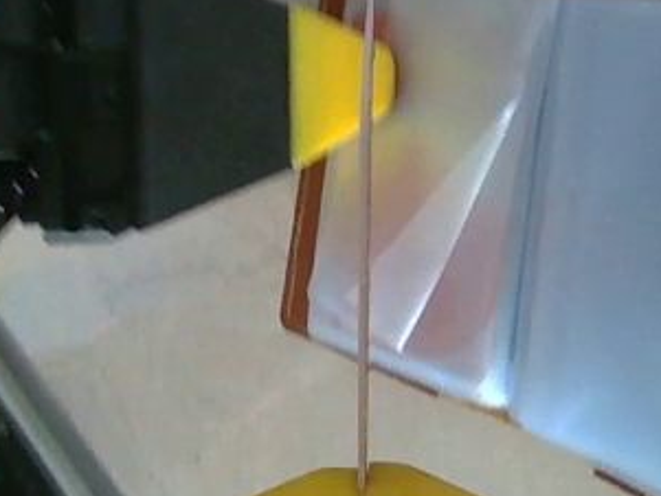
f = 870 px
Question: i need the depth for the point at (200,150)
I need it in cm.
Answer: 18.2 cm

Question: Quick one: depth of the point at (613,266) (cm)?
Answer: 17.0 cm

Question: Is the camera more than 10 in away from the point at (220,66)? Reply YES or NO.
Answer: NO

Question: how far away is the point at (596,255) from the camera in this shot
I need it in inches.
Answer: 6.8 in

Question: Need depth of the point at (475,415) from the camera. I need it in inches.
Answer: 8.7 in

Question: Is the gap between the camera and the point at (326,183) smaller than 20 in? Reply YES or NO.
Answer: YES

